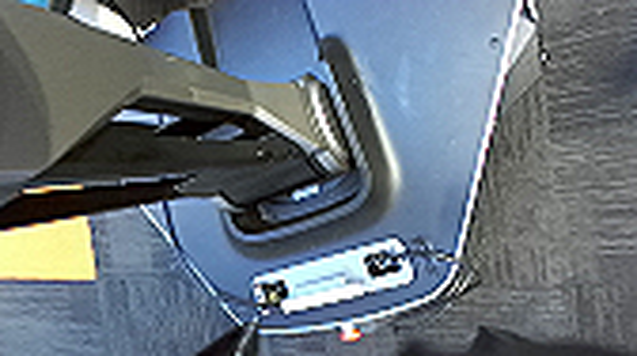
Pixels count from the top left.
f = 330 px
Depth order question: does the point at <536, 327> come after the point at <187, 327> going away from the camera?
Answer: no
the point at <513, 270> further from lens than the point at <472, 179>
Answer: yes
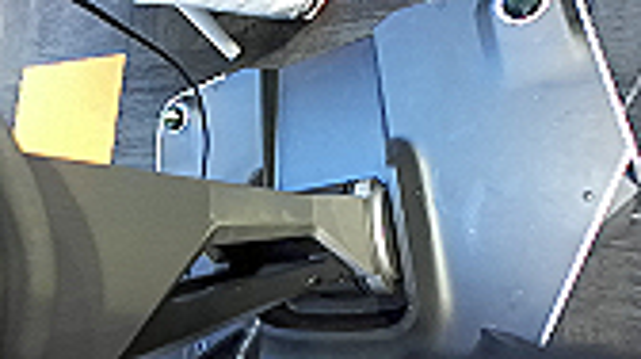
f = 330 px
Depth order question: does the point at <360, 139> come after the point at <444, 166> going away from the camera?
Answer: yes
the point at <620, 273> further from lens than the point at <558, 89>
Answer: yes
